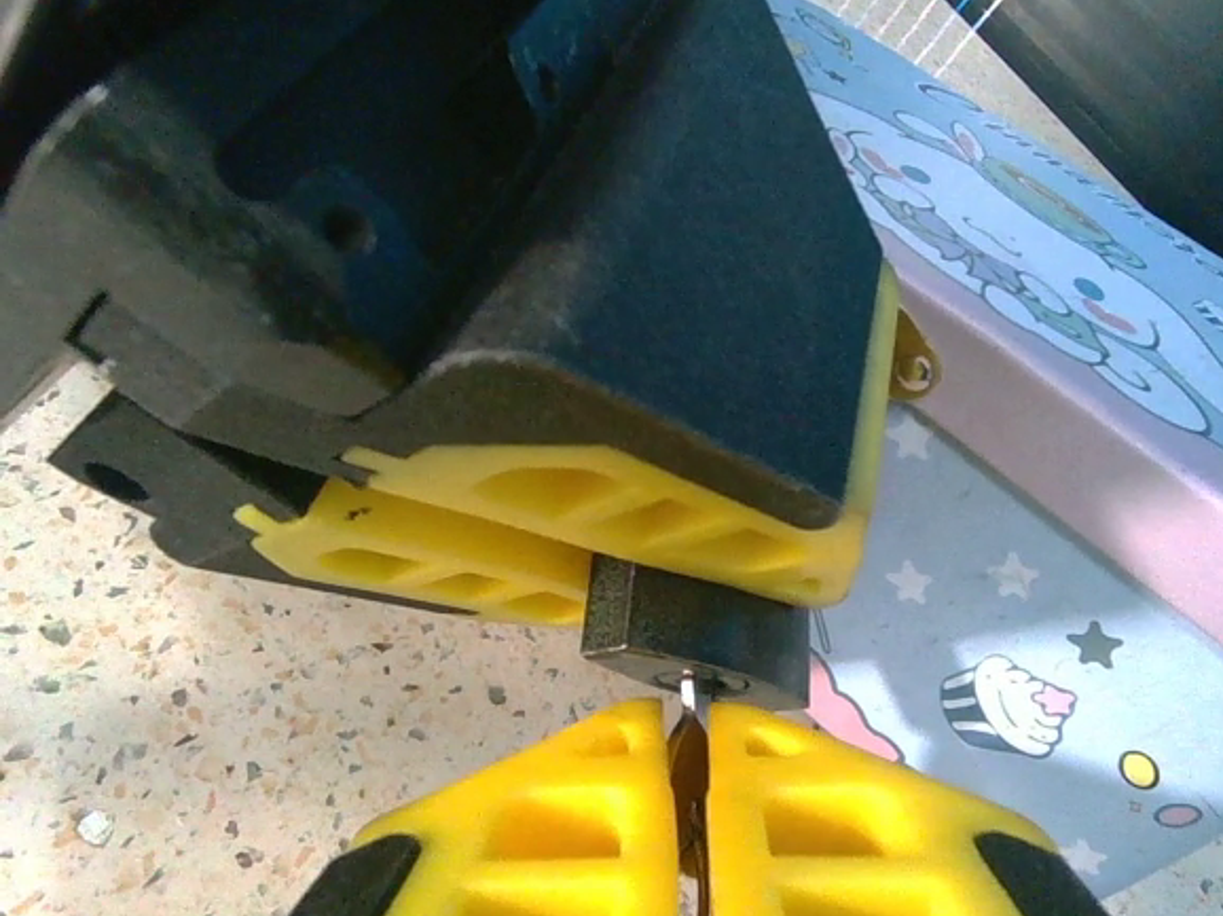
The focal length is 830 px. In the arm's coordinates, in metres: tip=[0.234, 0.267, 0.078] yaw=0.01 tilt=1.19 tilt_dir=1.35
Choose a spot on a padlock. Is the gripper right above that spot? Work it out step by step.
Padlock: pixel (731, 633)
Going straight down, the gripper lands at: (692, 747)
Gap right in the picture ≈ -0.003 m
Gap up in the picture ≈ 0.008 m
Picture right, in the arm's axes = (cos(yaw), sin(yaw)) = (cos(0.01), sin(0.01)) = (1.000, 0.010)
Picture up, in the arm's axes = (-sin(yaw), cos(yaw)) = (-0.010, 1.000)
Move = gap right * picture right + gap up * picture up = -0.003 * (1.000, 0.010) + 0.008 * (-0.010, 1.000) = (-0.003, 0.008) m
New position = tip + move = (0.234, 0.267) + (-0.003, 0.008) = (0.231, 0.275) m
Distance to move = sqrt((-0.003)^2 + 0.008^2) = 0.009 m
Lined up (within 0.02 m)? 0.009 < 0.02, so yes
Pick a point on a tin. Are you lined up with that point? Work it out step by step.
Tin: pixel (1101, 455)
Going straight down, the gripper lands at: (692, 747)
Gap right in the picture ≈ 0.038 m
Gap up in the picture ≈ 0.032 m
Picture right, in the arm's axes = (cos(yaw), sin(yaw)) = (cos(0.01), sin(0.01)) = (1.000, 0.010)
Picture up, in the arm's axes = (-sin(yaw), cos(yaw)) = (-0.010, 1.000)
Move = gap right * picture right + gap up * picture up = 0.038 * (1.000, 0.010) + 0.032 * (-0.010, 1.000) = (0.038, 0.032) m
New position = tip + move = (0.234, 0.267) + (0.038, 0.032) = (0.272, 0.299) m
Distance to move = sqrt(0.038^2 + 0.032^2) = 0.050 m
Lined up (within 0.02 m)? 0.050 >= 0.02, so no
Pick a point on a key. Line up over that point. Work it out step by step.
Key: pixel (684, 718)
Going straight down, the gripper lands at: (692, 747)
Gap right in the picture ≈ -0.005 m
Gap up in the picture ≈ 0.000 m
Picture right, in the arm's axes = (cos(yaw), sin(yaw)) = (cos(0.01), sin(0.01)) = (1.000, 0.010)
Picture up, in the arm's axes = (-sin(yaw), cos(yaw)) = (-0.010, 1.000)
Move = gap right * picture right + gap up * picture up = -0.005 * (1.000, 0.010) + 0.000 * (-0.010, 1.000) = (-0.005, 0.000) m
New position = tip + move = (0.234, 0.267) + (-0.005, 0.000) = (0.229, 0.267) m
Distance to move = sqrt((-0.005)^2 + 0.000^2) = 0.005 m
Lined up before the move (within 0.02 m)? 0.005 < 0.02, so yes
